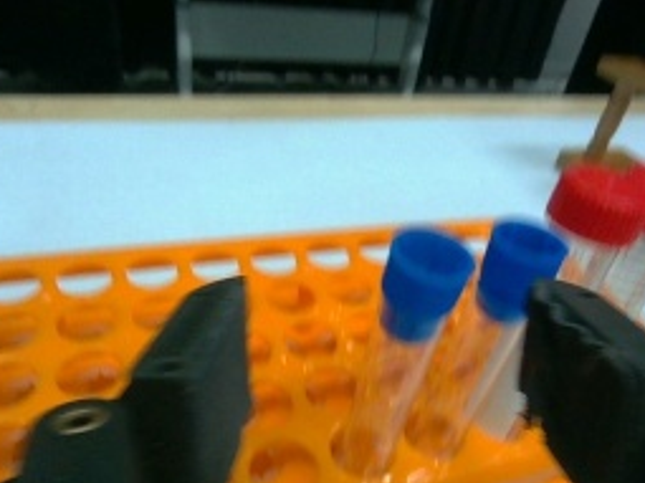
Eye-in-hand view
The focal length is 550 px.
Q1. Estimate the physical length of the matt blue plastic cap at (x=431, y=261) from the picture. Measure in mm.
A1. 23 millimetres

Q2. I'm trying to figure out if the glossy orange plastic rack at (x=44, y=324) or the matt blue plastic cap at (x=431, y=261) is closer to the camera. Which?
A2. the matt blue plastic cap

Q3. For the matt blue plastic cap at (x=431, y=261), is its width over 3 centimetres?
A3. no

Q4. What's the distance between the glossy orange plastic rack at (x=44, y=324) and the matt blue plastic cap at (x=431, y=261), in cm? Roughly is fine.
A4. 13 centimetres

